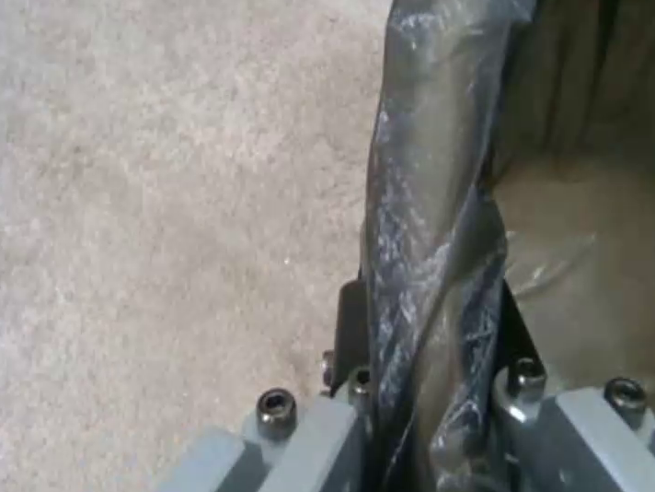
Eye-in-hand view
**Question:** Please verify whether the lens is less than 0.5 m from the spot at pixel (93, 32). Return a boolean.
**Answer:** True

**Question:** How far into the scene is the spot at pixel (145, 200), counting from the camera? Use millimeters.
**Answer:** Its depth is about 326 mm.

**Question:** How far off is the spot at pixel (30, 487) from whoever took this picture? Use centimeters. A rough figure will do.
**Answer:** Estimated at 27 cm.

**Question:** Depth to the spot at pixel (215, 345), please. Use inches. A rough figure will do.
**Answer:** The depth is 12 in.

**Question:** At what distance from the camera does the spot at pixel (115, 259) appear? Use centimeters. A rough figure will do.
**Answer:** It's 31 cm away.

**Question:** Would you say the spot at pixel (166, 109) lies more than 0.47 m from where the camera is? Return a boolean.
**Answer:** False

